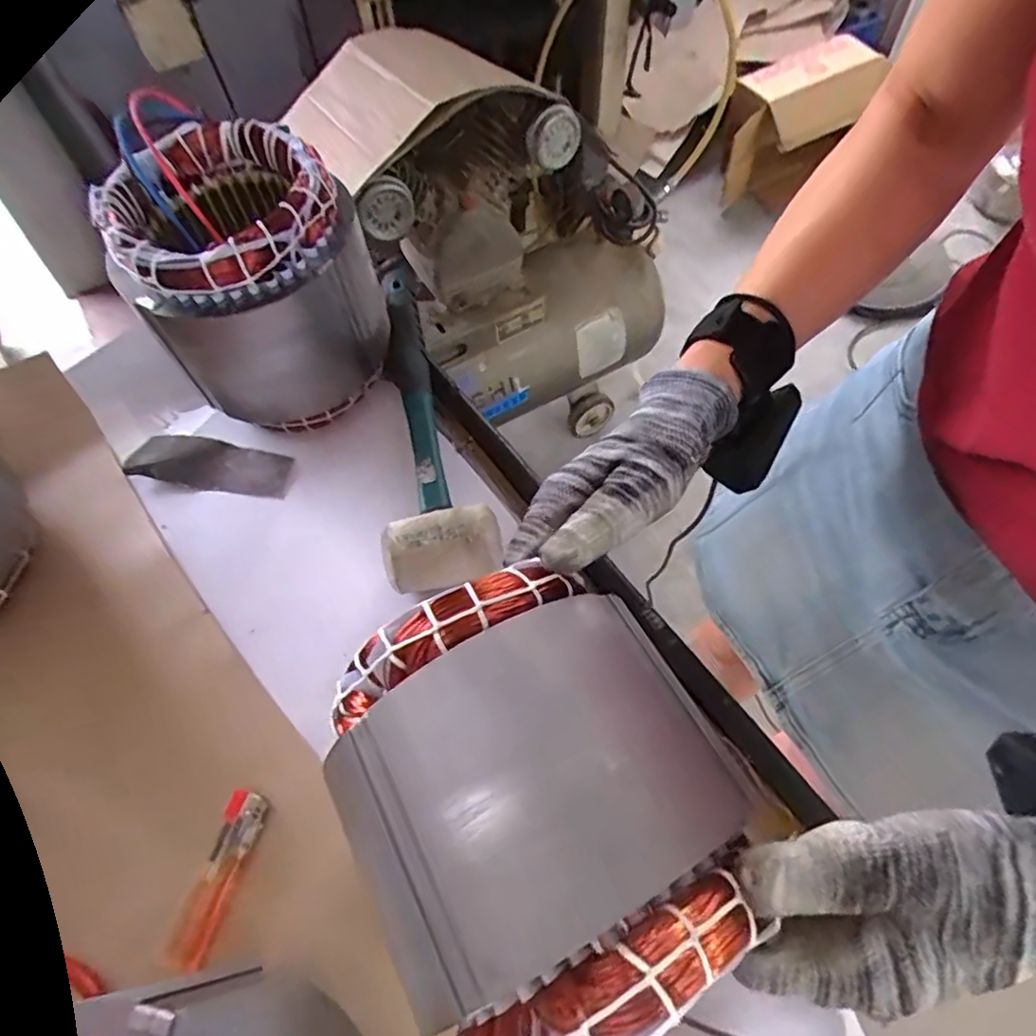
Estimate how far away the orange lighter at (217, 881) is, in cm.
32.7
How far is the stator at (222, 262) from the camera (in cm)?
44.0
